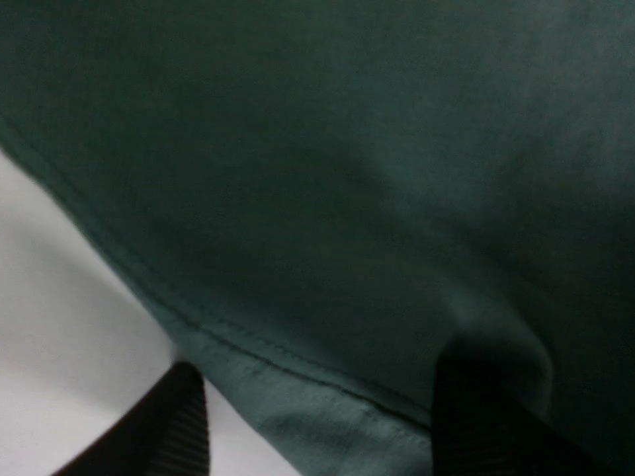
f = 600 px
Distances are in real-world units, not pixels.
Any idea how far the point at x=145, y=160 is from the point at x=206, y=398?
1.8 in

How far is the point at x=523, y=216 to the point at x=130, y=196?
3.1 in

Please compute the straight-line distance between the point at x=268, y=190 and the point at x=370, y=445.
2.3 in

Estimate depth: the point at x=130, y=196.
4.3 in

What's nearer the camera in this picture, the point at x=370, y=445 or the point at x=145, y=160?
The point at x=145, y=160

In this picture, how far from the camera is the point at x=268, y=190?
4.4 in

